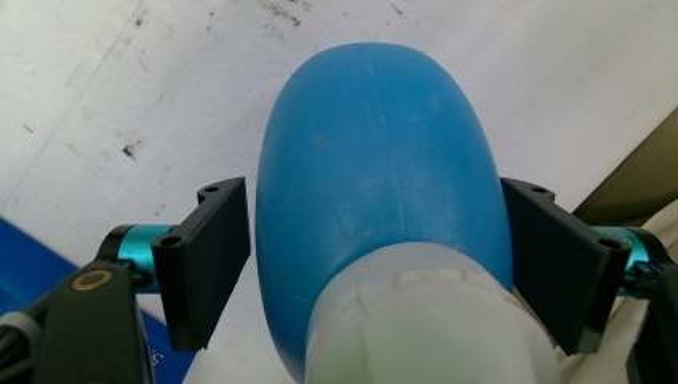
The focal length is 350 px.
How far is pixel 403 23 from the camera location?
20.6cm

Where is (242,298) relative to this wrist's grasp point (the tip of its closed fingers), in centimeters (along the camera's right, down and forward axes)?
(-7.7, 6.7, 12.9)

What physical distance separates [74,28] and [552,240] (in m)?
0.254

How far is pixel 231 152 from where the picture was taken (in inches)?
8.59

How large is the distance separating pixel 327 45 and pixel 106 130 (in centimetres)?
14.4

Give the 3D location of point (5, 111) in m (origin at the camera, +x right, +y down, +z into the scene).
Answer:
(-0.197, -0.048, 0.204)

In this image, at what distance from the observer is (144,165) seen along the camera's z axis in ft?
0.711

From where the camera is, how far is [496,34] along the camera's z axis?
0.690 feet

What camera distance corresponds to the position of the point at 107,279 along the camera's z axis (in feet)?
0.206

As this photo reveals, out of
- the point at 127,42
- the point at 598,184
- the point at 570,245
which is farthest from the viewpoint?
the point at 598,184

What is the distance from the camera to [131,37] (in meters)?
0.199

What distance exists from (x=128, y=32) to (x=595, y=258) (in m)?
0.240

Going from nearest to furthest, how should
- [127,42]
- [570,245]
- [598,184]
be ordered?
[570,245], [127,42], [598,184]

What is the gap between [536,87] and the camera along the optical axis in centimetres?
22.0

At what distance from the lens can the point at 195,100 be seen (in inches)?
8.24

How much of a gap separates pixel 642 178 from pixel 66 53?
0.522 m

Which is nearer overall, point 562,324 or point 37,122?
point 562,324

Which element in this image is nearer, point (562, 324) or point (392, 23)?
point (562, 324)

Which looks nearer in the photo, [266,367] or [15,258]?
[15,258]

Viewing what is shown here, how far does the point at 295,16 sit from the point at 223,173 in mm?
104

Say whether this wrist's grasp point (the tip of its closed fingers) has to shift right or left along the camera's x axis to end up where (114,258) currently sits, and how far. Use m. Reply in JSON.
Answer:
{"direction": "left", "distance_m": 0.058}

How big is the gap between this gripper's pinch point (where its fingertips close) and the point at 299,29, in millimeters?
141

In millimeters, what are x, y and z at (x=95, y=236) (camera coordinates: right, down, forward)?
(-159, 29, 225)

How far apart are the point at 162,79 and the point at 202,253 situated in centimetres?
17.0

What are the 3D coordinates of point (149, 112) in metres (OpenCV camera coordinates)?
(-0.115, -0.048, 0.210)

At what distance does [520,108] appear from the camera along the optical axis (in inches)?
8.74

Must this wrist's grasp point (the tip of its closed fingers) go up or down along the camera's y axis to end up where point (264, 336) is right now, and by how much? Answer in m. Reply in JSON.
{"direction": "down", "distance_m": 0.097}
